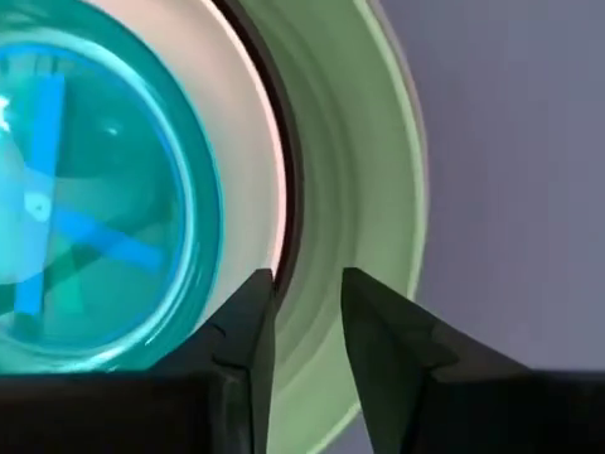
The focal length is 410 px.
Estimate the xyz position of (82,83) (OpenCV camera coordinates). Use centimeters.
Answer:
(-8.9, -5.8, 15.4)

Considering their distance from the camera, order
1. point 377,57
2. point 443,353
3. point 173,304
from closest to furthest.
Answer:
point 443,353 < point 377,57 < point 173,304

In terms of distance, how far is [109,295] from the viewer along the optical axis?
16.9 centimetres

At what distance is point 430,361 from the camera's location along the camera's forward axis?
6.3 cm

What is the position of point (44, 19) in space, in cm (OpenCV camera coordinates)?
(-9.9, -8.0, 14.6)

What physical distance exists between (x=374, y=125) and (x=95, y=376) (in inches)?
5.30

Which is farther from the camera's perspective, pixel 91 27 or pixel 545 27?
pixel 545 27

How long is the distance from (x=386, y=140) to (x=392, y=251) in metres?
0.04

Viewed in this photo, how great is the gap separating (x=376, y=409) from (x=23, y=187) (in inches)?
6.49

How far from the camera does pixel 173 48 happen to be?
149mm

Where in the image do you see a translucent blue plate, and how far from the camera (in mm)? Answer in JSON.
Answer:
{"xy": [39, 189], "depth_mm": 162}

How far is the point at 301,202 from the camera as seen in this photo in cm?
15.9

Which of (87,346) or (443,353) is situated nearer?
(443,353)

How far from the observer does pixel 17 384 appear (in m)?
0.03

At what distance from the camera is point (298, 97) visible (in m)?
0.15

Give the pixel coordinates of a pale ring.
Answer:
[260,150]

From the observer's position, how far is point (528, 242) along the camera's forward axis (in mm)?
183

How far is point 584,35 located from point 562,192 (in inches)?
2.44

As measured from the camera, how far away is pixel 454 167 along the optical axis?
0.587ft
